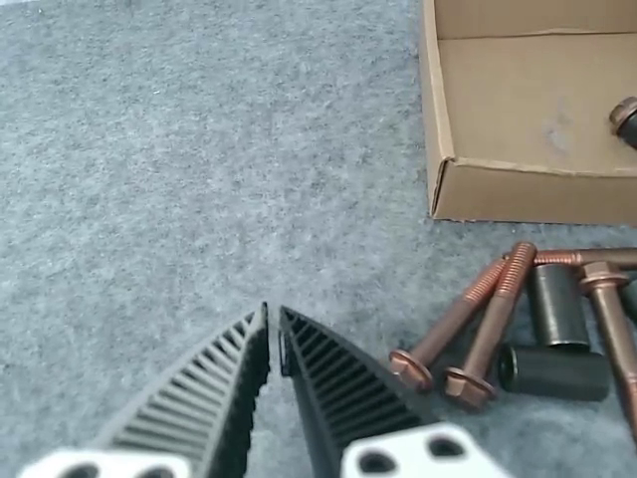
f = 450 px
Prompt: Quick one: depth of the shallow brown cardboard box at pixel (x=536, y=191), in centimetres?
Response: 18.7

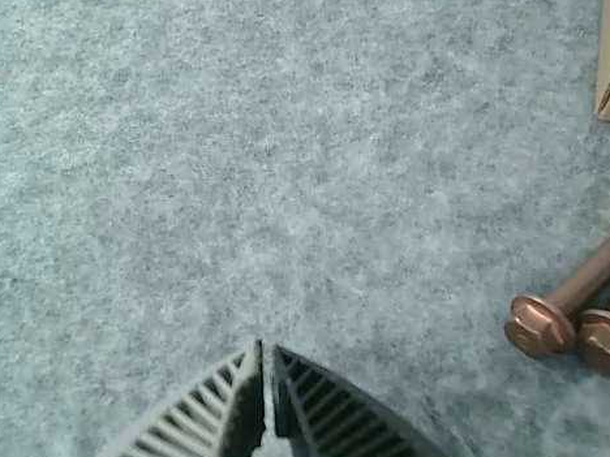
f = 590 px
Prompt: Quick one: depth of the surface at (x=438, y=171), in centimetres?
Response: 19.7

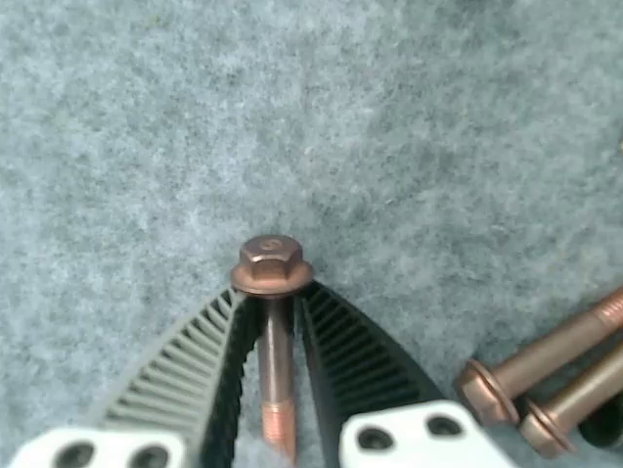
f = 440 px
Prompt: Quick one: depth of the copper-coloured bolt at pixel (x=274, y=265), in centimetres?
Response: 10.0

